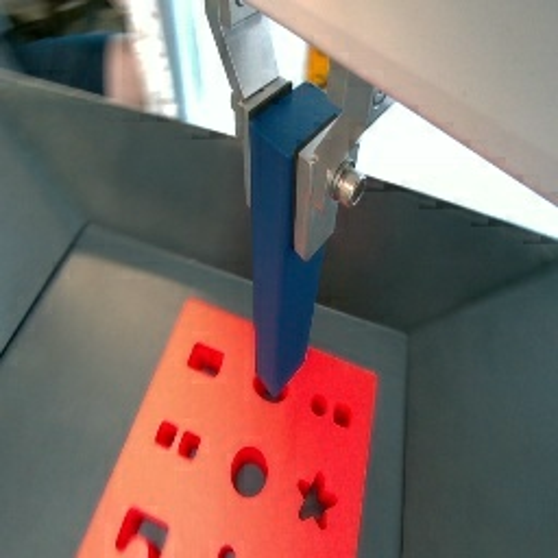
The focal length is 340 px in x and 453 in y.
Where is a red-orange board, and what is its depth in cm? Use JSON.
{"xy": [177, 489], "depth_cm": 31.6}
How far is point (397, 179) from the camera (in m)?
0.453
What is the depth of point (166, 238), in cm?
48.7
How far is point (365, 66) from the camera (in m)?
0.077
